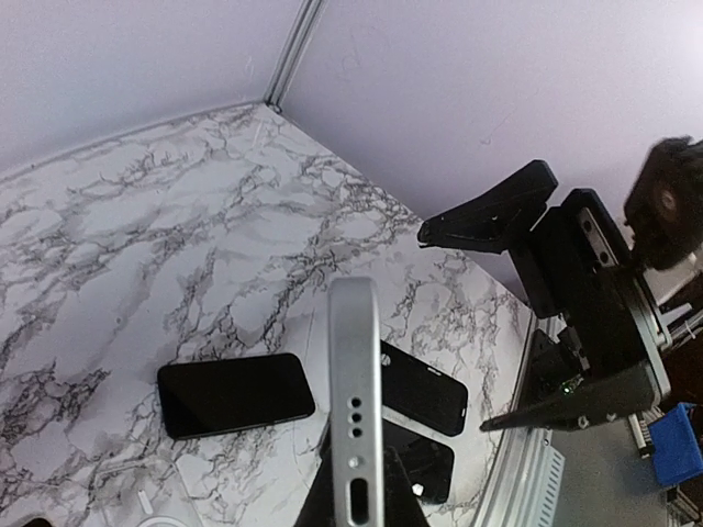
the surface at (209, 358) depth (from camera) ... 33.8 centimetres
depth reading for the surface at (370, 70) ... 67.1 centimetres
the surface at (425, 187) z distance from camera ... 73.4 centimetres
